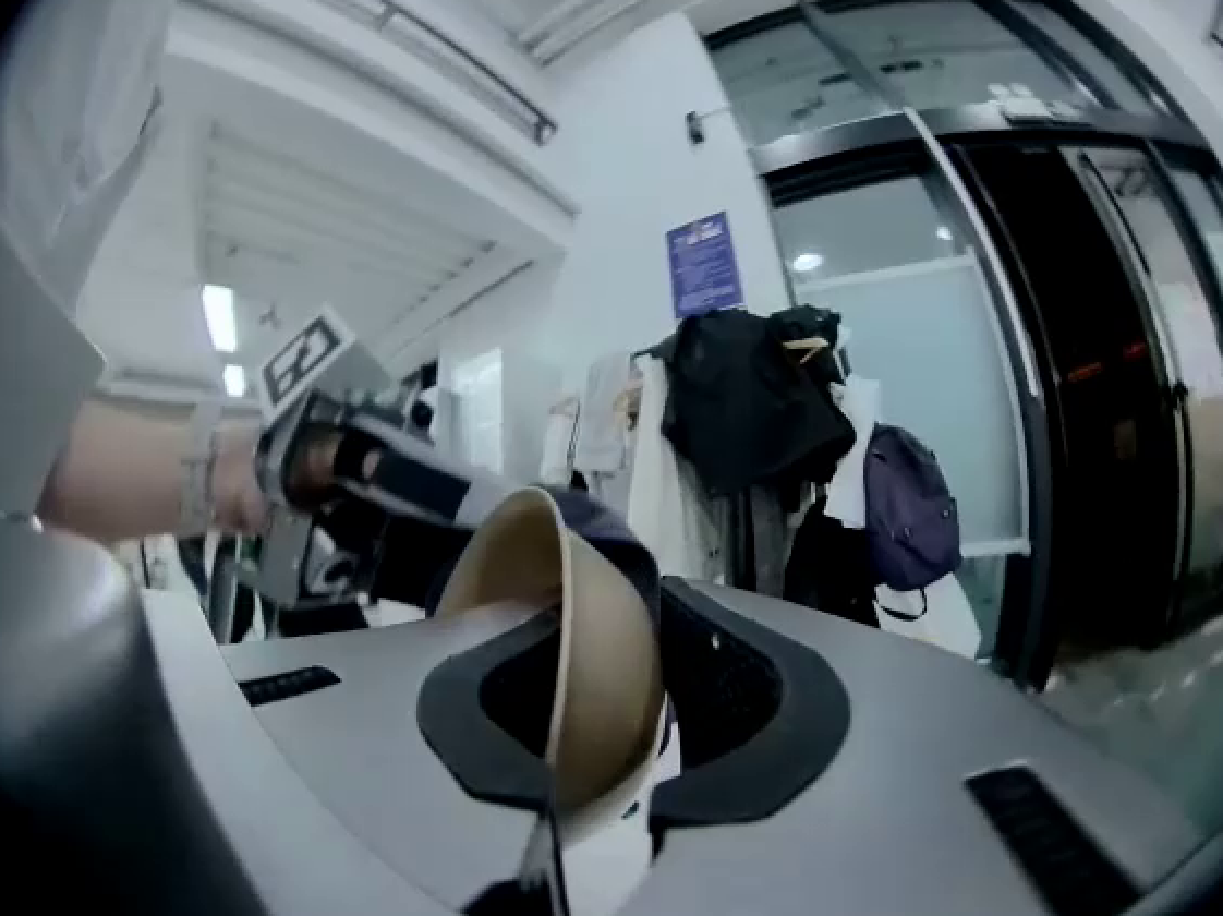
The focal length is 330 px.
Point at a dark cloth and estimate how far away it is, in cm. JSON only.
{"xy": [748, 417], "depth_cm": 74.1}
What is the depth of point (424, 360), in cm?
276.3
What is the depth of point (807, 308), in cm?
84.7
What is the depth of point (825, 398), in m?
0.71
